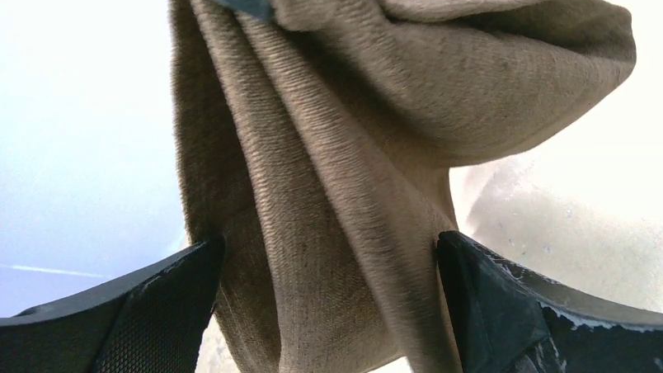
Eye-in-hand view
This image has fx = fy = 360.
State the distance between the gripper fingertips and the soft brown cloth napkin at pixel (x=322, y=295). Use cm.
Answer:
3.4 cm
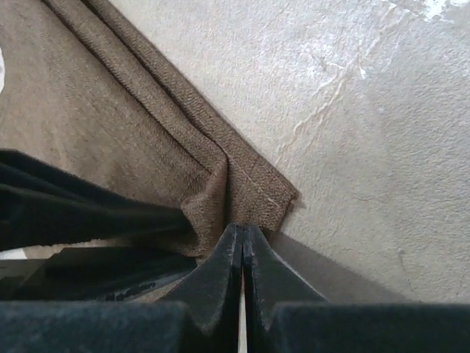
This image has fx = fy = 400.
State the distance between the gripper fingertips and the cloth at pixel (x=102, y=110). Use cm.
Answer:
10.4 cm
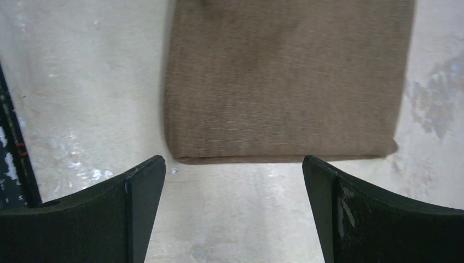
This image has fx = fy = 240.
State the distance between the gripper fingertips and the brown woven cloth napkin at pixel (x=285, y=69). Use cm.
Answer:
11.0 cm
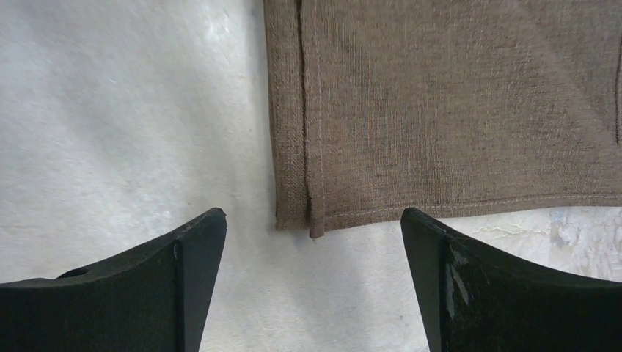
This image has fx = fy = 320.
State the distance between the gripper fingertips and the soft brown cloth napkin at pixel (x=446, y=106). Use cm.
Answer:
9.9 cm
